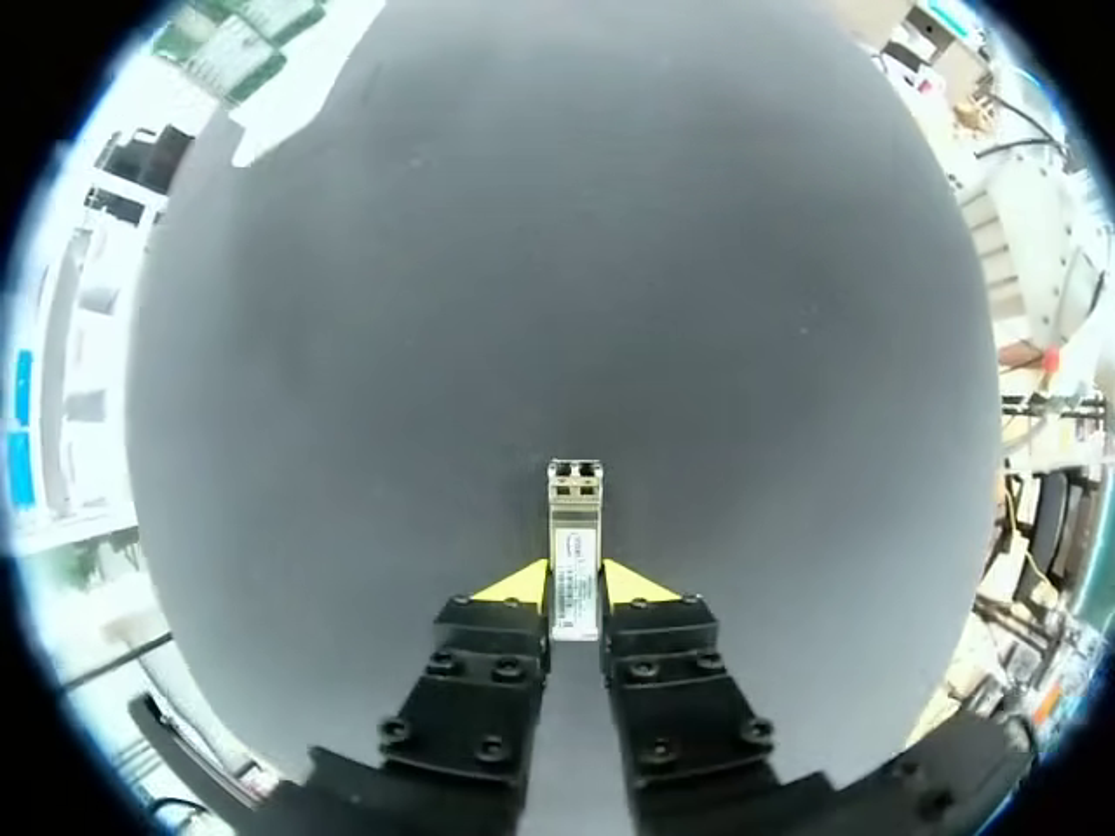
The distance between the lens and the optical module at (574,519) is 9.8 centimeters.
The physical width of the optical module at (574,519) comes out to 1.5 centimeters.
